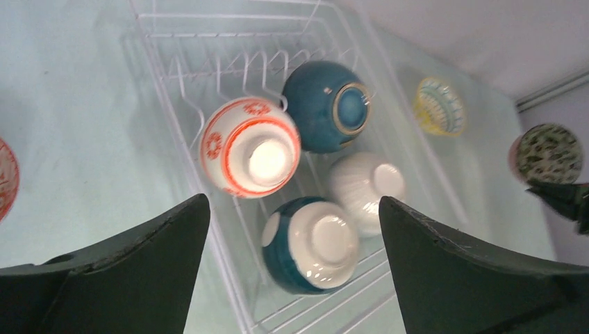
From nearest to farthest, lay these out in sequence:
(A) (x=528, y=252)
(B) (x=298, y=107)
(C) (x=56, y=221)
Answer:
(C) (x=56, y=221)
(B) (x=298, y=107)
(A) (x=528, y=252)

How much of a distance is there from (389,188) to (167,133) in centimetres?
28.2

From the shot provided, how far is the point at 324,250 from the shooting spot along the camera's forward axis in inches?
12.20

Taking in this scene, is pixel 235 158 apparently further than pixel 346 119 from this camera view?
No

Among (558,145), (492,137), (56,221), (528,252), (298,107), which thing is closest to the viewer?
(56,221)

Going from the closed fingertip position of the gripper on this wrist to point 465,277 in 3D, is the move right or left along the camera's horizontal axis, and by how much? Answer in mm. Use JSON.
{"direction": "right", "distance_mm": 44}

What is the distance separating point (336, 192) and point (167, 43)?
0.301m

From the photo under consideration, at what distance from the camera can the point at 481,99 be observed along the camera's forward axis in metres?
0.735

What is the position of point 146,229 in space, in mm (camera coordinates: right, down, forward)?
(-50, 20, 99)

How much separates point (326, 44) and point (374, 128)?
0.577 feet

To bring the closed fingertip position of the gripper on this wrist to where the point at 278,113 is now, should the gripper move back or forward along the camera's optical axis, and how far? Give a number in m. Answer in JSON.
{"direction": "forward", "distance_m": 0.158}

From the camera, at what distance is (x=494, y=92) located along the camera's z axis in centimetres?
78.2

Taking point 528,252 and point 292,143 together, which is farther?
point 528,252

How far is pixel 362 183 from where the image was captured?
372mm

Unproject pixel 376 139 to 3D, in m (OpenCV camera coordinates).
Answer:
(0.140, -0.050, 0.522)

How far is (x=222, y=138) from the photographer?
292 mm

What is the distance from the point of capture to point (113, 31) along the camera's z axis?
14.60 inches

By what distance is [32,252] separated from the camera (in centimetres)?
27.1

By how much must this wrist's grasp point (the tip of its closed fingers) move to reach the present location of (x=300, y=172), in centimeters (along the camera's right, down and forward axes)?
(0.8, -1.2, 27.9)

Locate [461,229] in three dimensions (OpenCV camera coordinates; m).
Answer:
(0.306, 0.113, 0.549)

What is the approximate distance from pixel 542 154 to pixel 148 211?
0.611 metres

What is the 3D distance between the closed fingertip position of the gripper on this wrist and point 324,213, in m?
0.178

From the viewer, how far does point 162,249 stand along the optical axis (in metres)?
0.099

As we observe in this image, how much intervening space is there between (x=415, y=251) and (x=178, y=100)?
1.169ft

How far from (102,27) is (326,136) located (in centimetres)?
30.9

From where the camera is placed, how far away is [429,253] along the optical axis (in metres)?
0.094
